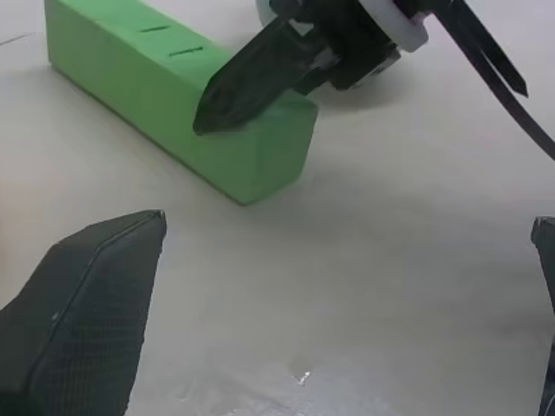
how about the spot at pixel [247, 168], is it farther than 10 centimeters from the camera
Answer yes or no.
yes
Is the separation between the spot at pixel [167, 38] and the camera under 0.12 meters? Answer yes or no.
no
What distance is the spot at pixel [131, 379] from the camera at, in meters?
That's 0.087 meters.
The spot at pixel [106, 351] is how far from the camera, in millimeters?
75 millimeters or so.
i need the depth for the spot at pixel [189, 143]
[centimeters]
I'd estimate 28.5 centimeters.
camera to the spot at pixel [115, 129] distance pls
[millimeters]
About 316 millimeters from the camera.
